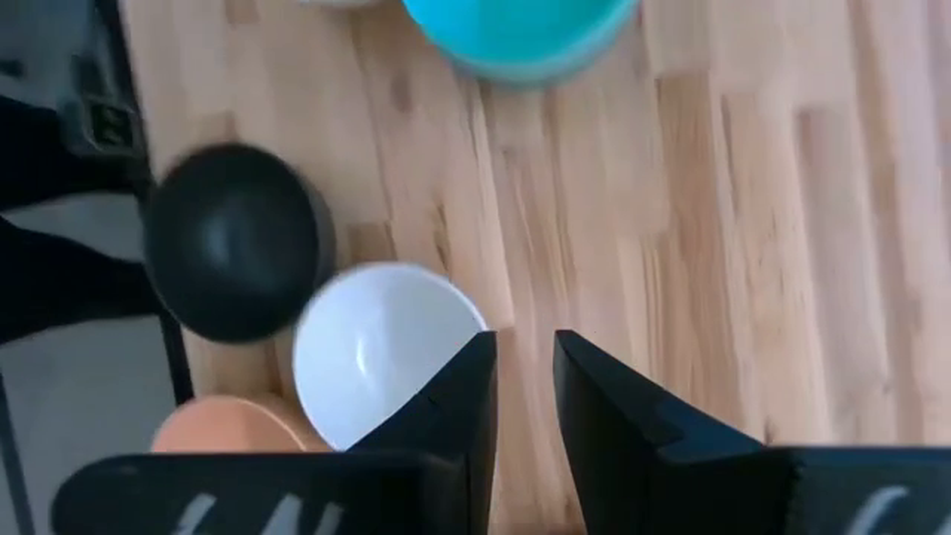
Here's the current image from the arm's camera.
Is the white bowl located at (388, 324) left or right of the robot hand?
left

Report fingertip-to-black bowl located at (235, 216) range. Use mm. A rough figure will do. Leave out the unit.
387

By how much should the gripper move forward to bring its tips level with the white bowl located at (388, 324)? Use mm. A rough figure will do. Leave out the unit.
264

